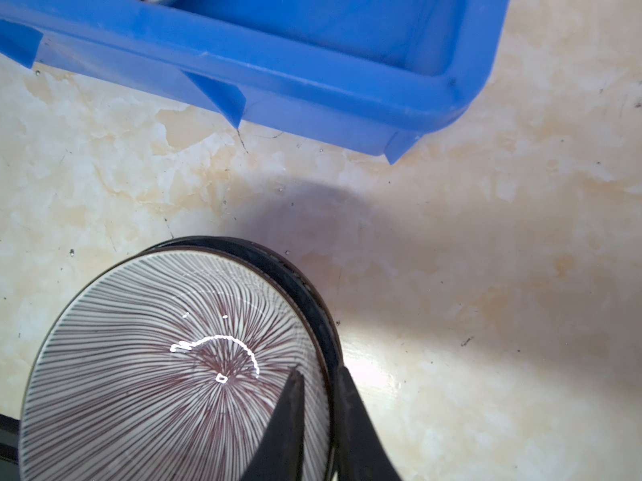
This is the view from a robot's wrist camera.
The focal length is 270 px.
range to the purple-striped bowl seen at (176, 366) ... 0.133 meters
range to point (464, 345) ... 0.174 meters
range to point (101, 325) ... 0.112 meters
